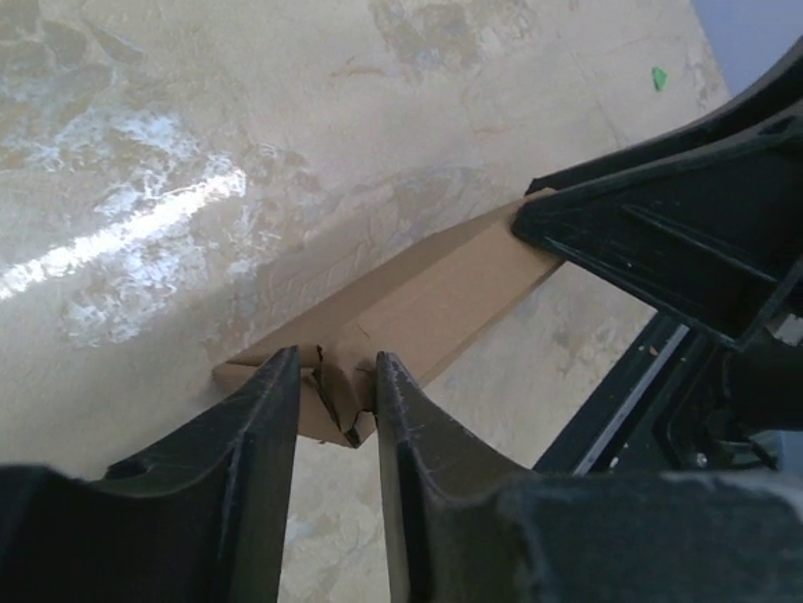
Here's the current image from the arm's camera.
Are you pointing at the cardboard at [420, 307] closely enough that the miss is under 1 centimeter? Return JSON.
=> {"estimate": false}
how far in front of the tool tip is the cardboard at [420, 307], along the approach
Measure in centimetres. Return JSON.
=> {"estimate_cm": 2}
